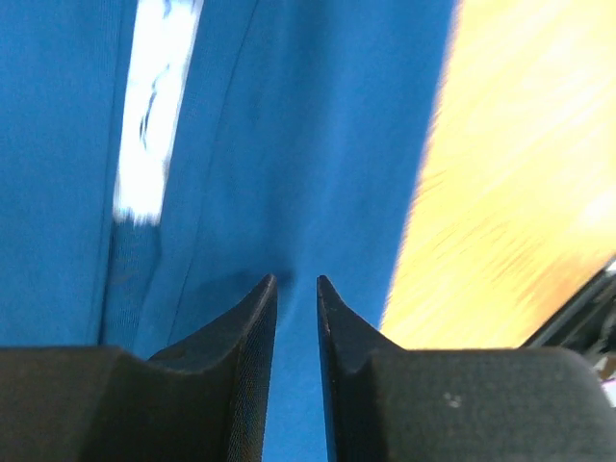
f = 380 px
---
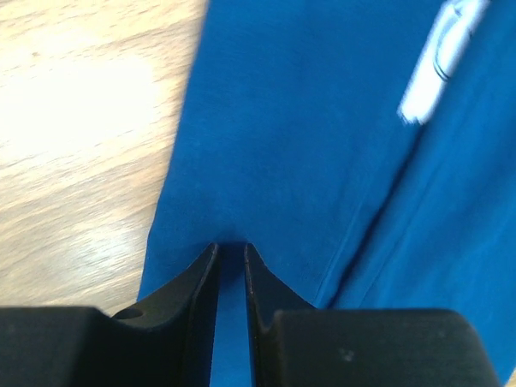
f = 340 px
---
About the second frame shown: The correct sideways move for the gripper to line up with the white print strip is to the right.
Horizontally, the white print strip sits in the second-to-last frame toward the left.
